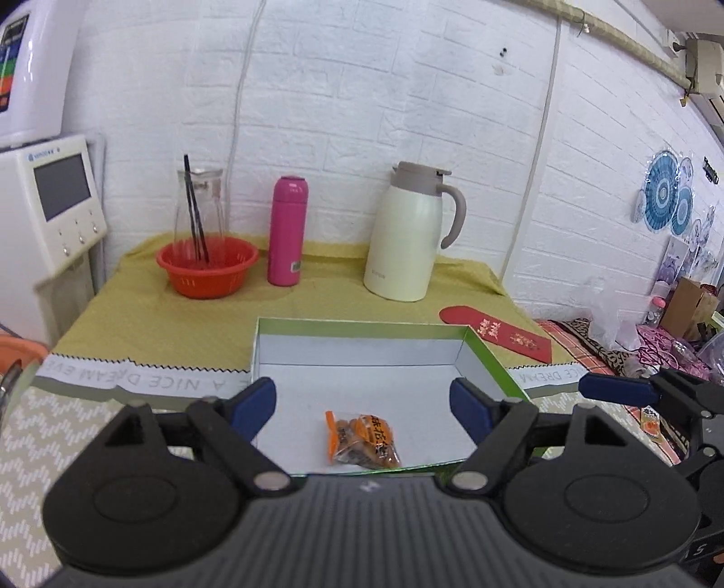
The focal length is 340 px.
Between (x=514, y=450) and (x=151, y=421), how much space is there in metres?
0.09

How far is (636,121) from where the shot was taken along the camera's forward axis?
2.273 feet

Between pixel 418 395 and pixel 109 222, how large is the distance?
0.68 metres

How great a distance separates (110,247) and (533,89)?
101.6 cm

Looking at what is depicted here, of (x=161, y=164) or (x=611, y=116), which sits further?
(x=611, y=116)

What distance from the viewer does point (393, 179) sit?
1.940 feet

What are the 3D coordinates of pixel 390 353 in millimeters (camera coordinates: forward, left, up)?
(433, -23, -68)

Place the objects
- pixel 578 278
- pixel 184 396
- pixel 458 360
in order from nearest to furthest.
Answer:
1. pixel 184 396
2. pixel 458 360
3. pixel 578 278

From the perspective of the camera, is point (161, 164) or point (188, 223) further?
point (161, 164)

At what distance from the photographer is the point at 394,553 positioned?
0.04m

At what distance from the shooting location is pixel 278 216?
1.823 feet

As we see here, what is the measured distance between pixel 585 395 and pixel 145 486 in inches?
9.35

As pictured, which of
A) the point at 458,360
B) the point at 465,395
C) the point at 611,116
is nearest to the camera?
the point at 465,395

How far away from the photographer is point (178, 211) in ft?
1.49

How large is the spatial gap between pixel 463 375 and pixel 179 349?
1.261 ft

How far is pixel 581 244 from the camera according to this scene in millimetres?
849

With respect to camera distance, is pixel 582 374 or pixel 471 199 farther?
pixel 471 199

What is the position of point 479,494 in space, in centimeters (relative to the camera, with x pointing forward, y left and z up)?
(5.5, -2.1, -3.7)

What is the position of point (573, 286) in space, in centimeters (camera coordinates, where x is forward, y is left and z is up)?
(91.5, -62.2, 4.3)

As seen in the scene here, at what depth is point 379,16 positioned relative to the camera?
1.579 ft

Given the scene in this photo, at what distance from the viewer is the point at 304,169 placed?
606 millimetres

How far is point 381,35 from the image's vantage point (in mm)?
503

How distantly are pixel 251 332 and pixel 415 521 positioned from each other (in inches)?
17.59
